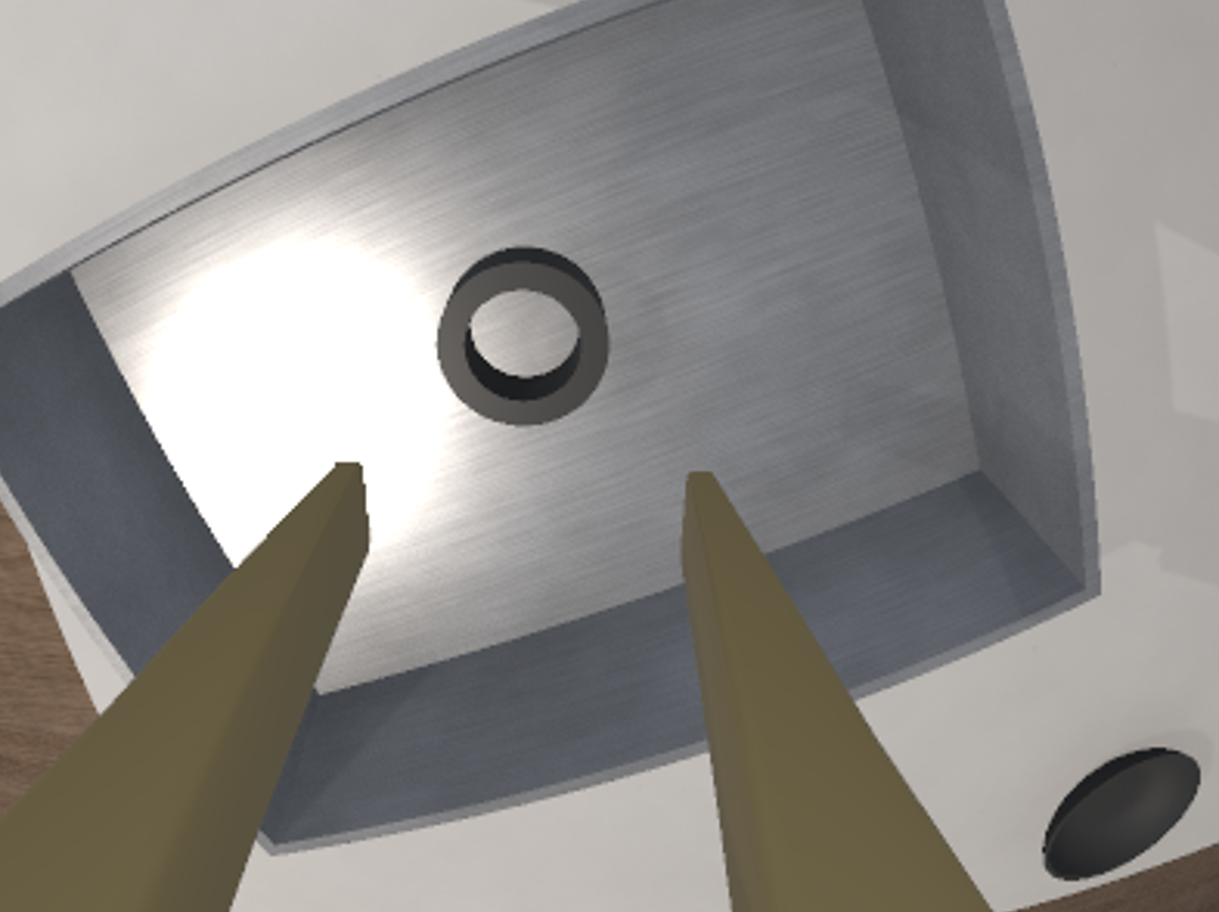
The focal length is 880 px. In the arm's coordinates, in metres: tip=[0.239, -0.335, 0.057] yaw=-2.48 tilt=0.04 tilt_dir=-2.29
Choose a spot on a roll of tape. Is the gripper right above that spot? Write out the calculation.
Roll of tape: at (522, 389)
Spot straight below the gripper: (536, 305)
Gap right in the image ~ -0.004 m
Gap up in the image ~ -0.022 m
Image right, in the arm's axes = (cos(yaw), sin(yaw)) = (cos(-2.48), sin(-2.48)) = (-0.789, -0.614)
Image up, in the arm's axes = (-sin(yaw), cos(yaw)) = (0.614, -0.789)
Move = gap right * image right + gap up * image up = -0.004 * (-0.789, -0.614) + (-0.022) * (0.614, -0.789) = (-0.010, 0.020) m
Goal = tip + move = (0.239, -0.335) + (-0.010, 0.020) = (0.229, -0.315) m
Distance to move = sqrt((-0.010)**2 + 0.020**2) = 0.022 m
Lined up (within 0.02 m)? 0.022 >= 0.02, so no
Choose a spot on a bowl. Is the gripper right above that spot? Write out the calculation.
Bowl: at (1118, 811)
Spot straight below the gripper: (536, 305)
Gap right in the image ~ 0.295 m
Gap up in the image ~ -0.263 m
Image right, in the arm's axes = (cos(yaw), sin(yaw)) = (cos(-2.48), sin(-2.48)) = (-0.789, -0.614)
Image up, in the arm's axes = (-sin(yaw), cos(yaw)) = (0.614, -0.789)
Move = gap right * image right + gap up * image up = 0.295 * (-0.789, -0.614) + (-0.263) * (0.614, -0.789) = (-0.394, 0.026) m
Goal = tip + move = (0.239, -0.335) + (-0.394, 0.026) = (-0.155, -0.309) m
Distance to move = sqrt((-0.394)**2 + 0.026**2) = 0.395 m
Lined up (within 0.02 m)? 0.395 >= 0.02, so no
